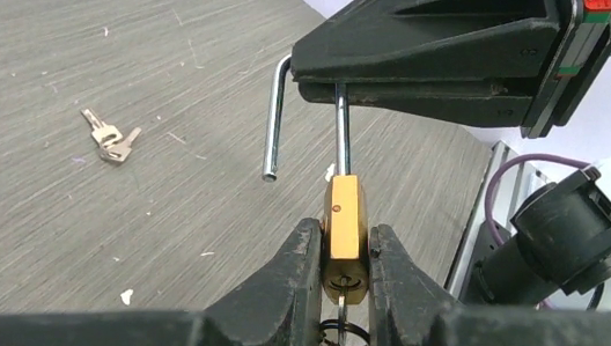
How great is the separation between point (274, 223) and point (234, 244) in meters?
0.045

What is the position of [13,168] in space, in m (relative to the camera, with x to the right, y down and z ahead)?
(-0.190, -0.003, 0.343)

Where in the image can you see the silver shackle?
[341,131]

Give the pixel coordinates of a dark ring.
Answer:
(347, 339)

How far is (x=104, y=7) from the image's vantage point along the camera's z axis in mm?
504

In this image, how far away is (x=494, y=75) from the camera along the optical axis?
0.490 ft

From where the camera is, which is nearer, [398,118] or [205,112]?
[205,112]

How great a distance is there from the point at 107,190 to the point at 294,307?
1.021 feet

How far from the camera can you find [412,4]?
0.515 feet

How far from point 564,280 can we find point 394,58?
32.5 cm

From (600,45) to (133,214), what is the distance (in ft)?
1.018

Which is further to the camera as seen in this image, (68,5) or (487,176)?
(487,176)

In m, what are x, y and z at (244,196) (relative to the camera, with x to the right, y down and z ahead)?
(-0.049, 0.019, 0.420)

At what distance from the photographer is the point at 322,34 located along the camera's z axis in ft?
0.525

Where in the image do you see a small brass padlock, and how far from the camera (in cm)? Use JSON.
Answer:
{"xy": [345, 229], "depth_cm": 12.5}

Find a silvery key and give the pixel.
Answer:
(339,306)

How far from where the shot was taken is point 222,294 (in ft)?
1.148

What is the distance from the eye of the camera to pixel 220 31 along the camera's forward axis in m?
0.569

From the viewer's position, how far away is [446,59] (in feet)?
0.480

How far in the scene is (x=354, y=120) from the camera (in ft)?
1.900

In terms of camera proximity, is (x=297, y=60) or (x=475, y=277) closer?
(x=297, y=60)
